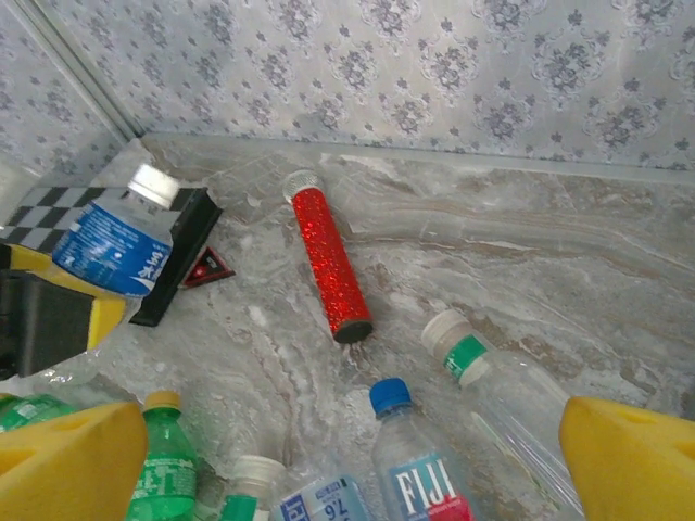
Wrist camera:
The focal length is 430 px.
**Question:** In which direction, left or right, would the white cap at (158, 187) travel across the frame if it were taken away from the middle?
**Answer:** left

**Question:** If the white cap at (158, 187) were moved to the opposite side of the gripper, would it then be to the left of the gripper from the camera's view?
**Answer:** no

**Question:** Starting a slow downward pan at the top of the picture, which would a viewer see before the other: the white cap at (158, 187) or the blue cap at (387, 393)?
**Answer:** the white cap

